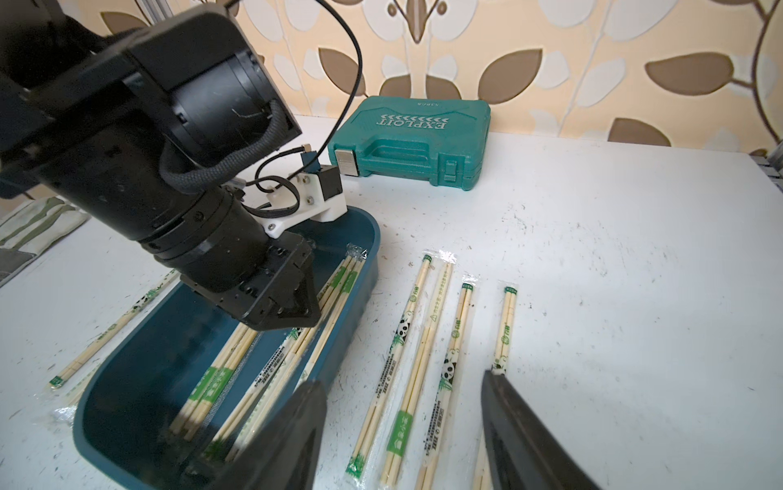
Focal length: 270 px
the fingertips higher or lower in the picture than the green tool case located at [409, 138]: lower
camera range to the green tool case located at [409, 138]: 17 inches
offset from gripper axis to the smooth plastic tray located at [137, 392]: left: 9 inches, down: 5 inches
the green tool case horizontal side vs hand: right
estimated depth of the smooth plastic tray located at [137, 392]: 9 inches
